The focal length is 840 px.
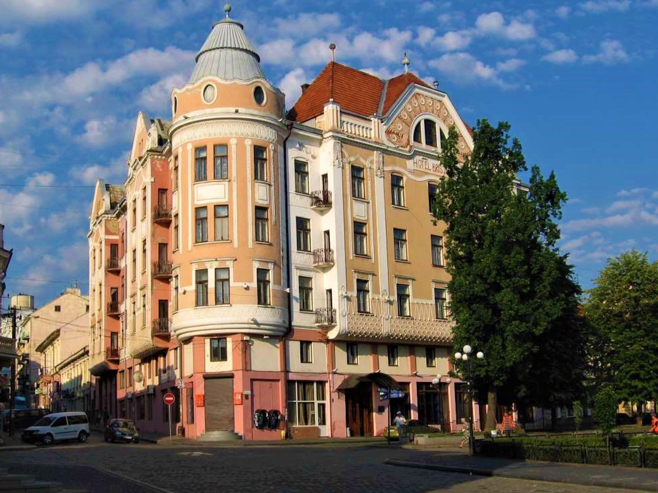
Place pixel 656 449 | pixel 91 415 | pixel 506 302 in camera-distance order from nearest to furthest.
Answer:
pixel 656 449 < pixel 506 302 < pixel 91 415

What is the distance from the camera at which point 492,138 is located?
43.8 meters

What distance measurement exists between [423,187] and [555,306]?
1563 cm

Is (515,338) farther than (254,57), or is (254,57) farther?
(254,57)

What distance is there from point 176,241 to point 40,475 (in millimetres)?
24913

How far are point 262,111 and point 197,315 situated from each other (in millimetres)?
11703

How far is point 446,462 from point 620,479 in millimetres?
7722

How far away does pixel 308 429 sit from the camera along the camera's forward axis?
151 feet

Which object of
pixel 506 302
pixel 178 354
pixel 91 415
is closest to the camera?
pixel 506 302

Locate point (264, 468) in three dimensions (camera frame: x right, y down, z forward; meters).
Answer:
(-1.91, 6.56, 24.91)

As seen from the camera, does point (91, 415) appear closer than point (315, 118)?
No

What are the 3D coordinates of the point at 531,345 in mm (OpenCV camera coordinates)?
(9873, 4825, 41015)

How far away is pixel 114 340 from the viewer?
6386 centimetres

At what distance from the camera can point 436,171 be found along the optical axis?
55.2 meters

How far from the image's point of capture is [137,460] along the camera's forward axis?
29033 mm

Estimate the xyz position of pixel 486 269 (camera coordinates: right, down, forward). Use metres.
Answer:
(7.65, 1.12, 41.01)

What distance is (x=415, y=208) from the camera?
53.6 metres

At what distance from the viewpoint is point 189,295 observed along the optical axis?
147 ft

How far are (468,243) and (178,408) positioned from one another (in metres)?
18.7

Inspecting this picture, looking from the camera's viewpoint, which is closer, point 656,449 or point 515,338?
point 656,449

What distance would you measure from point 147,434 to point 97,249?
23044 millimetres

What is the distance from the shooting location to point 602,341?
59.4 meters

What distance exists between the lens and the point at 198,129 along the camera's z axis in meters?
46.0
